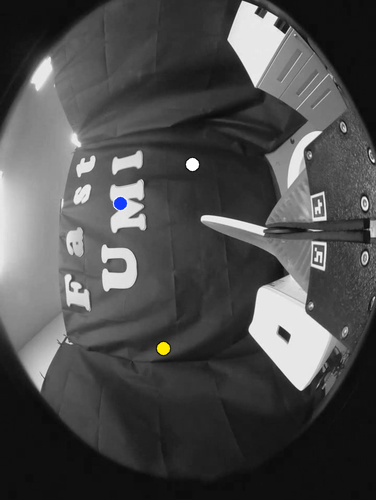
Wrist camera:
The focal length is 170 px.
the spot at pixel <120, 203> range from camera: 113.6 cm
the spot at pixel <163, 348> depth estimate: 100.1 cm
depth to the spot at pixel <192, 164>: 113.4 cm
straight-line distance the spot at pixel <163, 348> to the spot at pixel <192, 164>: 131.0 cm
